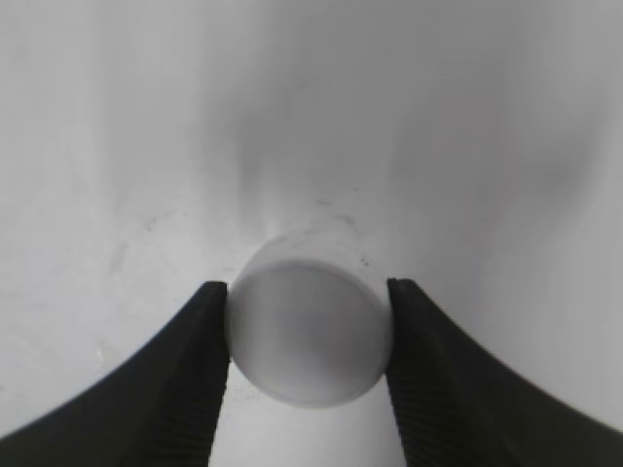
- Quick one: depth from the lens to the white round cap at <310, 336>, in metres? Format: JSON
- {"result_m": 0.104}
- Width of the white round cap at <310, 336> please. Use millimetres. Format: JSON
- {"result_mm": 37}
